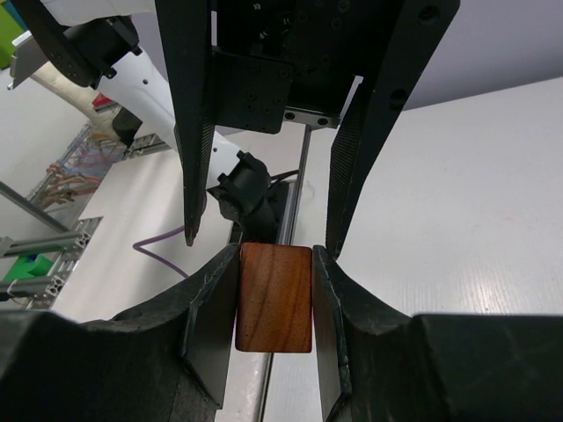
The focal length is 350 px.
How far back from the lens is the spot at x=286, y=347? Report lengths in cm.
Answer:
12.9 centimetres, roughly.
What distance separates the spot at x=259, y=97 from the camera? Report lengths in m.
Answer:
Maybe 0.179 metres.
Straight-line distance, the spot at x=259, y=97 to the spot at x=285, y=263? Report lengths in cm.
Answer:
It comes to 9.0 centimetres.
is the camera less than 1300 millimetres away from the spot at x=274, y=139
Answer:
yes
